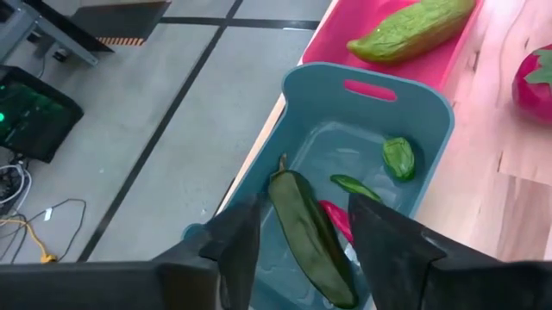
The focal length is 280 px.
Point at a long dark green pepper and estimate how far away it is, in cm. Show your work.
Location: (310, 232)
Opposite edges: (288, 244), (333, 225)
Apparent size = sqrt((333 - 288)^2 + (244 - 225)^2) = 49 px
Real size: about 4.4 cm
Distance from the camera = focal length * real size / apparent size = 280 * 4.4 / 49 = 25.1 cm
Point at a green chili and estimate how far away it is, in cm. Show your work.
Location: (355, 184)
Opposite edges: (332, 175), (381, 200)
Apparent size = sqrt((381 - 332)^2 + (200 - 175)^2) = 55 px
Real size: about 5.0 cm
Distance from the camera = focal length * real size / apparent size = 280 * 5.0 / 55 = 25.5 cm
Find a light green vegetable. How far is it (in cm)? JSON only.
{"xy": [410, 30], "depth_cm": 26.9}
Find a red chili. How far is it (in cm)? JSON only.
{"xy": [338, 219], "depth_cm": 24.9}
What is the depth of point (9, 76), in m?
1.683
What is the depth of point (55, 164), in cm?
191.1
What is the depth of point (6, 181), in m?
1.969
